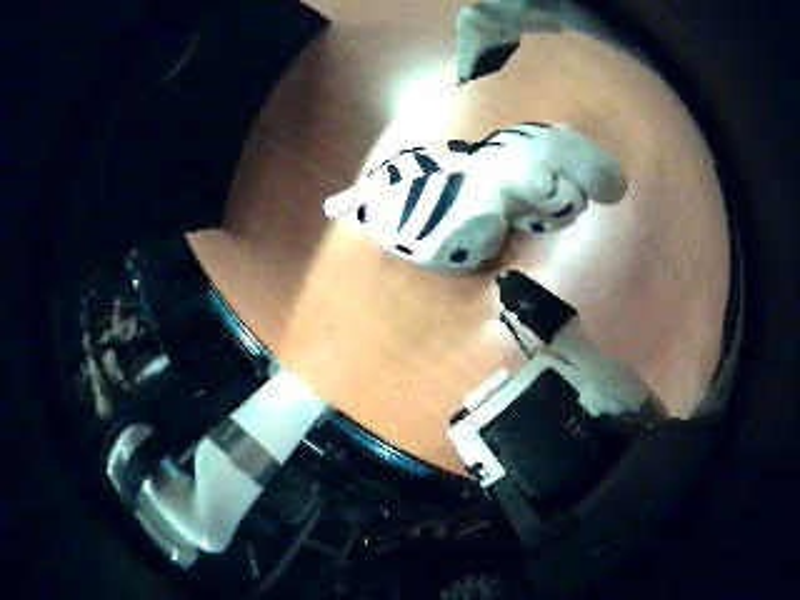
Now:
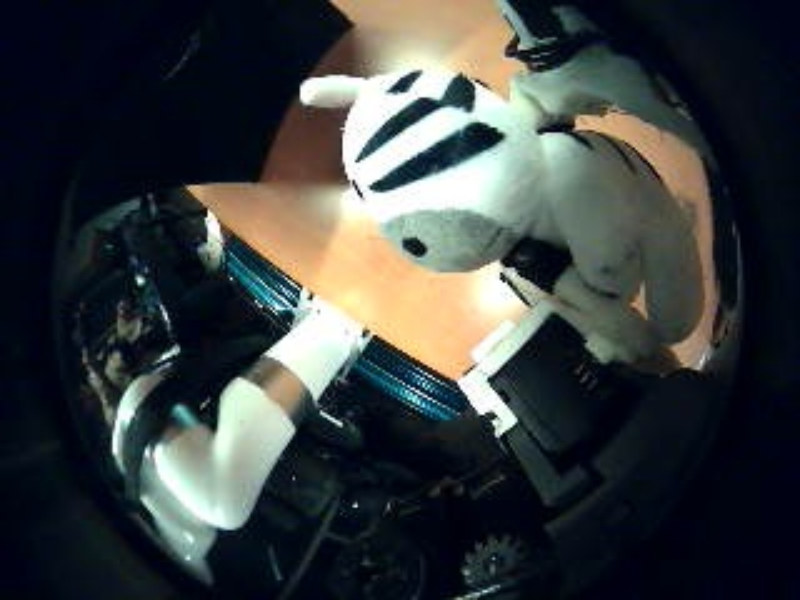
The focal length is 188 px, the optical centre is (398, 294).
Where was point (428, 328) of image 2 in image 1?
[397, 418]
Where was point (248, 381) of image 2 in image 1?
[217, 444]
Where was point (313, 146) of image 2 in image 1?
[263, 191]
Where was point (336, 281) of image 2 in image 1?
[297, 354]
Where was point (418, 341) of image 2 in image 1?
[387, 425]
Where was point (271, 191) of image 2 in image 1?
[229, 237]
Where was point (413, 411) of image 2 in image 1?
[389, 459]
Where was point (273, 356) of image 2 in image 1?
[239, 420]
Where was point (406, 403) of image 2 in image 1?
[381, 453]
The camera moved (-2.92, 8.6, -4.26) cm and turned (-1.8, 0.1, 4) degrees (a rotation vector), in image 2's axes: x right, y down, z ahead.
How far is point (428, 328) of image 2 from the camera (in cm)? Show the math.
In image 1: (397, 418)
Lens distortion: too large to triangulate
Estimated depth ≈ 22.7 cm
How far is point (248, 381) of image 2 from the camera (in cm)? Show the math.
In image 1: (217, 444)
Lens distortion: too large to triangulate
Estimated depth ≈ 16.2 cm
